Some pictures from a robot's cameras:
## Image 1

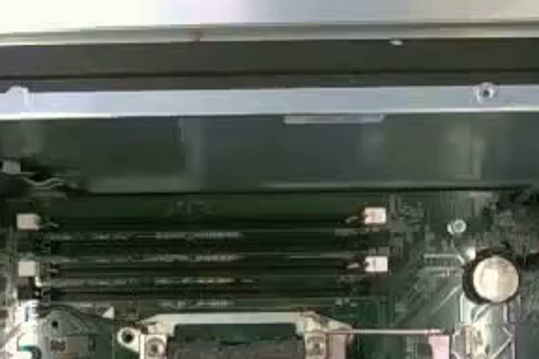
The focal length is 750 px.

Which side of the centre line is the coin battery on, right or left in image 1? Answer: right
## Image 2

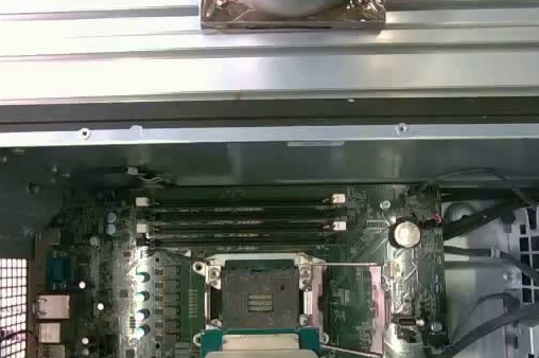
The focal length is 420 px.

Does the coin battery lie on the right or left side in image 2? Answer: right
